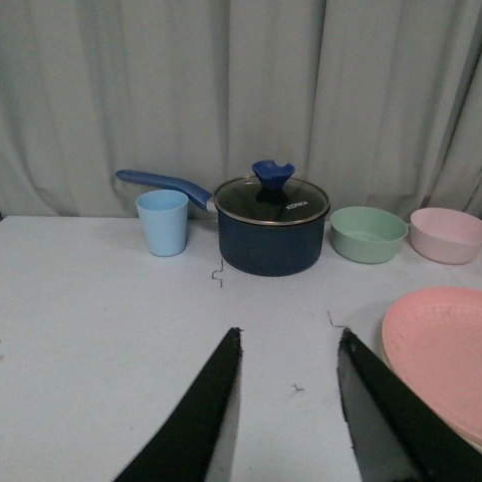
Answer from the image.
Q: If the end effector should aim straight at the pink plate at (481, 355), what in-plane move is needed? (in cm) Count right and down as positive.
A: [25.0, 25.2]
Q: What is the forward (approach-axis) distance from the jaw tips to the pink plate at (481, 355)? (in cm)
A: 24.0
